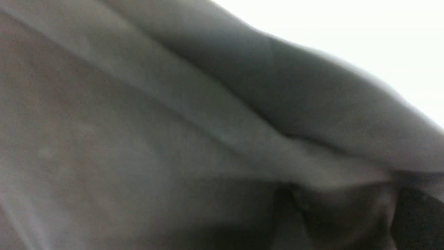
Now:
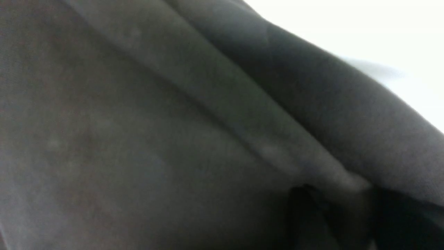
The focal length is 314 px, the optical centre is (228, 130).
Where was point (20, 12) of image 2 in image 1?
[3, 48]
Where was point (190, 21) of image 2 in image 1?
[146, 32]
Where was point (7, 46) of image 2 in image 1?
out of view
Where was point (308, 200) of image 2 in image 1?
on the gripper
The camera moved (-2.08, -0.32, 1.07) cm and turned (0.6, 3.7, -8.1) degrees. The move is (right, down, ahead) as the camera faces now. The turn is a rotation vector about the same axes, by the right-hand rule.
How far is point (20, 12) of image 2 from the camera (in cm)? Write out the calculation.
Match in image 1: (3, 48)
Lens distortion: small
Without the rotation = (3, 48) rotated by (-0.6, -3.7, 8.1) degrees = (-14, 14)
Parallax in x = -14 - 20 = -34 px
Pixels from centre = -14 - 228 = -242 px
Depth = (focal length * move right - pixels from centre * move ahead) / parallax = (314 * (-2.08) - (-242) * 1.07) / (-34) = (-653.12 - (-258.94)) / (-34) = -394.18 / (-34) = 11.6 cm
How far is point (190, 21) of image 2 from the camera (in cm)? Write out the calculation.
Match in image 1: (146, 32)
Lens distortion: small
Without the rotation = (146, 32) rotated by (-0.6, -3.7, 8.1) degrees = (139, 22)
Parallax in x = 139 - 190 = -51 px
Pixels from centre = 139 - 228 = -89 px
Depth = (focal length * move right - pixels from centre * move ahead) / parallax = (314 * (-2.08) - (-89) * 1.07) / (-51) = (-653.12 - (-95.23)) / (-51) = -557.89 / (-51) = 10.9 cm
